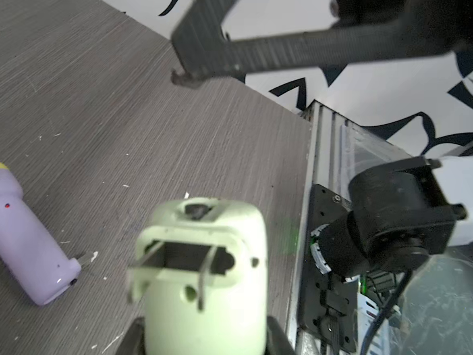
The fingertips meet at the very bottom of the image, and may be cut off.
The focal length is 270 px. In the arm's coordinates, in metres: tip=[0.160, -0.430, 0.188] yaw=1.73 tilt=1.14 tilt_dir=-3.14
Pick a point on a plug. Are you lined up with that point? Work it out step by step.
Plug: at (201, 282)
Where the gripper would land if lowered vertically: (199, 333)
Error right in the image ≈ -0.014 m
Error up in the image ≈ 0.001 m
Image right, in the arm's axes = (cos(yaw), sin(yaw)) = (cos(1.73), sin(1.73)) = (-0.159, 0.987)
Image up, in the arm's axes = (-sin(yaw), cos(yaw)) = (-0.987, -0.159)
Move = error right · image right + error up · image up = -0.014 · (-0.159, 0.987) + 0.001 · (-0.987, -0.159) = (0.001, -0.014) m
Goal = tip + move = (0.160, -0.430) + (0.001, -0.014) = (0.161, -0.444) m
Length of the move = √(0.001² + (-0.014)²) = 0.014 m
Lined up (within 0.02 m)? 0.014 < 0.02, so yes
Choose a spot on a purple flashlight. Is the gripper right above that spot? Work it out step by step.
Purple flashlight: at (15, 232)
Where the gripper would land if lowered vertically: (199, 333)
Error right in the image ≈ -0.111 m
Error up in the image ≈ 0.083 m
Image right, in the arm's axes = (cos(yaw), sin(yaw)) = (cos(1.73), sin(1.73)) = (-0.159, 0.987)
Image up, in the arm's axes = (-sin(yaw), cos(yaw)) = (-0.987, -0.159)
Move = error right · image right + error up · image up = -0.111 · (-0.159, 0.987) + 0.083 · (-0.987, -0.159) = (-0.064, -0.123) m
Goal = tip + move = (0.160, -0.430) + (-0.064, -0.123) = (0.096, -0.553) m
Length of the move = √((-0.064)² + (-0.123)²) = 0.139 m
Lined up (within 0.02 m)? 0.139 ≥ 0.02, so no
